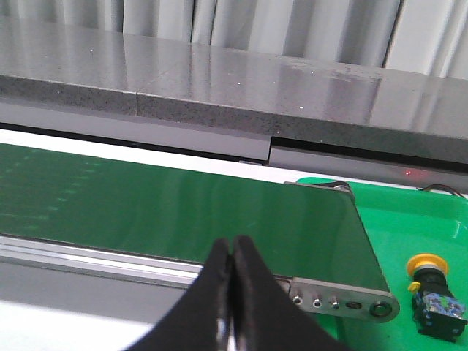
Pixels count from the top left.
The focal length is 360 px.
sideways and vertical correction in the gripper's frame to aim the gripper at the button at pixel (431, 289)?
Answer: To center the button at pixel (431, 289) on the tool axis, the gripper moves 0.179 m to the right and 0.150 m down.
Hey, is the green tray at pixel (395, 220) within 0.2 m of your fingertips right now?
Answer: no
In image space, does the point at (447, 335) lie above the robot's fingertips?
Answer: No.
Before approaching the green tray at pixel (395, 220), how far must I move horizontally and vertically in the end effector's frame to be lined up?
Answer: Aligning the claw with the green tray at pixel (395, 220) in the gripper's frame takes 0.216 m to the right and 0.169 m down.
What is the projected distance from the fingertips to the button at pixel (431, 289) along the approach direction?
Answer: Ignoring sideways offset, the button at pixel (431, 289) is ahead of the fingertips along the gripper's axis by 0.175 m.
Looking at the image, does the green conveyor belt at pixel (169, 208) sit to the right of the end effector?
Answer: no
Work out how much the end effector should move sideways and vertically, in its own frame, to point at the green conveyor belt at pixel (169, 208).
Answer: Aligning the claw with the green conveyor belt at pixel (169, 208) in the end effector's frame takes 0.063 m to the left and 0.085 m down.
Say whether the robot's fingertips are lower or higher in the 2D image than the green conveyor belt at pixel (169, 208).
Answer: In the 2D image, the robot's fingertips appear lower than the green conveyor belt at pixel (169, 208).
